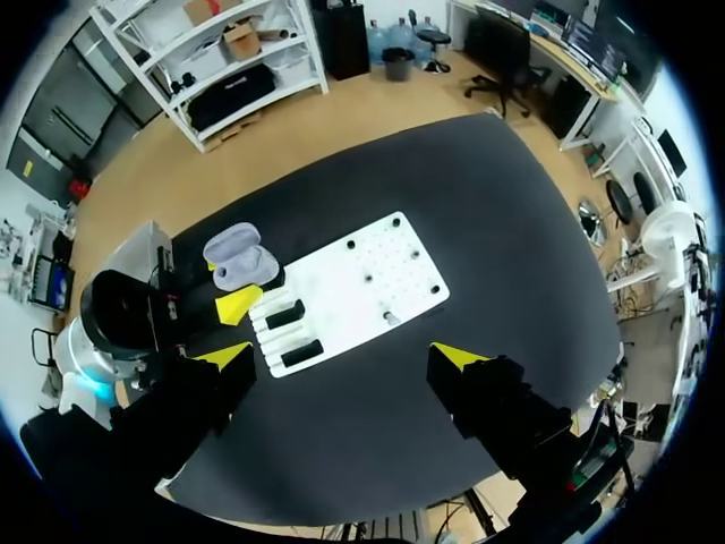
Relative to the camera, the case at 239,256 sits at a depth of 173 millimetres.
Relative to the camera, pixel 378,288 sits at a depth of 352 millimetres.
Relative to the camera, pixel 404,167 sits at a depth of 413 millimetres.
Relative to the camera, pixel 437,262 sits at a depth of 356 millimetres.
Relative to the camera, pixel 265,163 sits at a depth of 1438 millimetres.
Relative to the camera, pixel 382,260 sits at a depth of 363 millimetres.
